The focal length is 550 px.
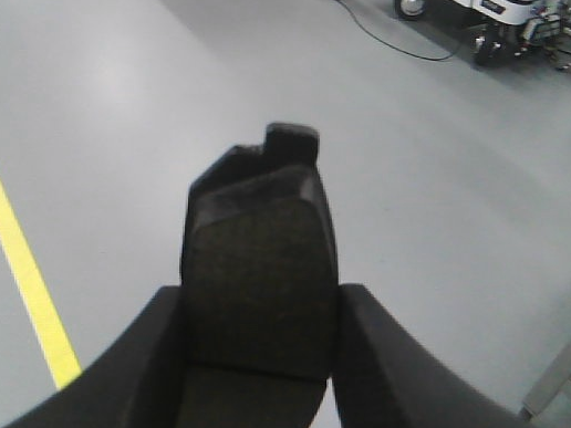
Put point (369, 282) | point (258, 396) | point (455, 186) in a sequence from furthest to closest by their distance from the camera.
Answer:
point (455, 186) > point (369, 282) > point (258, 396)

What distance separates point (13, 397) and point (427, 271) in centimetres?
106.8

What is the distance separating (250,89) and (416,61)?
863 mm

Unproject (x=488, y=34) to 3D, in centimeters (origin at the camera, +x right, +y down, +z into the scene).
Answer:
(91.6, -81.3, 247.8)

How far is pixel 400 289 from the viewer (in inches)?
58.79

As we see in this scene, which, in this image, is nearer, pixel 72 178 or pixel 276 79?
pixel 72 178

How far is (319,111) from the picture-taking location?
208.4cm

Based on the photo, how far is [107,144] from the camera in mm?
1738

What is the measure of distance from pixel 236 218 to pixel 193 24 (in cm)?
255.0

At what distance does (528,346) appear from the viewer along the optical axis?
1422mm

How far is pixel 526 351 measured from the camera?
4.633ft

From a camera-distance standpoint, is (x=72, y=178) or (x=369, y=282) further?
(x=72, y=178)

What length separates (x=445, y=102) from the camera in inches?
89.29

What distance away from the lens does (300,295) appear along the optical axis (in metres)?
0.110

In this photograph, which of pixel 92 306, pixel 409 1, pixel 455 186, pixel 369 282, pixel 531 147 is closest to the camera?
pixel 92 306

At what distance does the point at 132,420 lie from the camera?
74 mm

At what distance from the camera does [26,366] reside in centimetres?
115.8

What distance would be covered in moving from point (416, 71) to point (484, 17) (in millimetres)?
432

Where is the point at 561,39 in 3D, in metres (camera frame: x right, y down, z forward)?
(1.366, -0.870, 2.735)

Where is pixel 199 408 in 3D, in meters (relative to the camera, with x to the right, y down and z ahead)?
(-0.018, 0.041, 0.118)

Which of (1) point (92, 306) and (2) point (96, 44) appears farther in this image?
(2) point (96, 44)

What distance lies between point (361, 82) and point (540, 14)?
87.4 cm

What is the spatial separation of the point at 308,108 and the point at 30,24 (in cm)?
124.5
